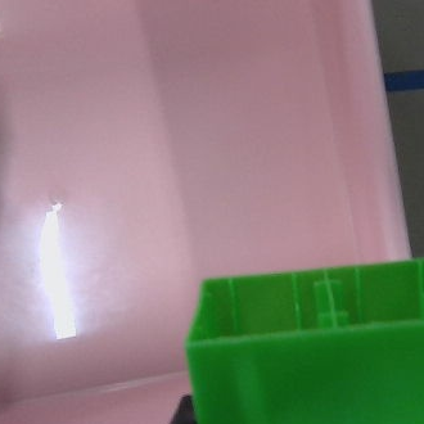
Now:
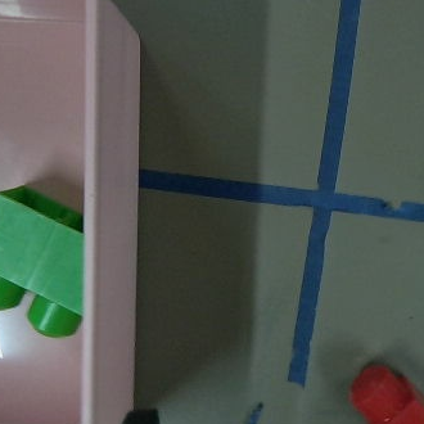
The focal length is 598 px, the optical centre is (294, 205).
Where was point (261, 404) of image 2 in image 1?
out of view
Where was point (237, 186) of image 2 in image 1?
[421, 76]
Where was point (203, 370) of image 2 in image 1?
out of view
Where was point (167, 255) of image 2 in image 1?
hidden
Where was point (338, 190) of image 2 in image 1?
out of view
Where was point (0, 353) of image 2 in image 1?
hidden
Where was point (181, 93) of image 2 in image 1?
out of view
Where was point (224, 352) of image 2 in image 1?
out of view
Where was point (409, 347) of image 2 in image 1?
out of view
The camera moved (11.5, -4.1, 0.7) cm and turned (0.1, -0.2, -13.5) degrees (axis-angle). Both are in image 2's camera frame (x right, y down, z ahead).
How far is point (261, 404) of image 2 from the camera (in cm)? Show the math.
Match in image 1: out of view, so can't triangulate
Estimated depth ≈ 33.4 cm
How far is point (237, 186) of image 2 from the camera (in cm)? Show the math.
Match in image 1: (421, 76)
Lens distortion: small
With the camera's turn undone = (421, 76) rotated by (-0.1, 0.2, 13.5) degrees = (450, 110)
Parallax in x = 450 - 237 = 213 px
Pixels from centre = 450 - 294 = 156 px
Depth = (focal length · move right - pixels from centre · move ahead) / parallax = (598 · 11.5 - 156 · 0.7) / 213 = (6877 - 109.2) / 213 = 6767.8 / 213 = 31.8 cm
